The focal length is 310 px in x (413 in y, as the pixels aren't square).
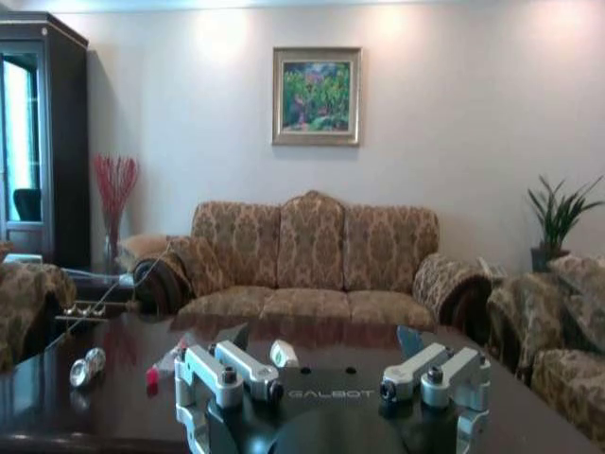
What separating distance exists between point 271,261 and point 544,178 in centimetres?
247.4

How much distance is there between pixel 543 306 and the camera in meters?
1.532

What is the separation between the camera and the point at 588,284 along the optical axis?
145.4cm

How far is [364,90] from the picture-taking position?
281.3cm

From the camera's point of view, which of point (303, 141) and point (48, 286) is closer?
point (48, 286)

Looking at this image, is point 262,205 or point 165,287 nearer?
point 165,287

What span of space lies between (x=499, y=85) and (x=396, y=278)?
64.16 inches

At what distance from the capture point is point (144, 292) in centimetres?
204.5

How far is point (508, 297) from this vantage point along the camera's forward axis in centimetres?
163.5

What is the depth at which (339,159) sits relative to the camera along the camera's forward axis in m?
2.851

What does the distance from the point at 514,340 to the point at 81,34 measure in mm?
4086

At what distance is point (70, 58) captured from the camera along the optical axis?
2762mm

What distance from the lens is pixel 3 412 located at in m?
0.798

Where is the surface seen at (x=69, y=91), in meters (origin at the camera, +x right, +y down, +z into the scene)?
(-2.144, -0.956, 2.758)

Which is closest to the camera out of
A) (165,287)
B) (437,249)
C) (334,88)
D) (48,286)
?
(48,286)

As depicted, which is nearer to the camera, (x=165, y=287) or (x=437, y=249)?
(x=165, y=287)

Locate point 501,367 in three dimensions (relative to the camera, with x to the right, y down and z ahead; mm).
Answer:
(712, 370, 1104)

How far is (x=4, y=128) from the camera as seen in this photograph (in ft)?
8.617

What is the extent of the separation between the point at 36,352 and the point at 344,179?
7.613 feet

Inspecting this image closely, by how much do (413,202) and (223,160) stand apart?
71.06 inches

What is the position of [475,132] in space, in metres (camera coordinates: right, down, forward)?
(1.525, -0.668, 2.743)

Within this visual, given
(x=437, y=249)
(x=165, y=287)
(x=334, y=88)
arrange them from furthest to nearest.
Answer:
(x=334, y=88), (x=437, y=249), (x=165, y=287)

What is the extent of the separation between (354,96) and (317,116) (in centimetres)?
36.3
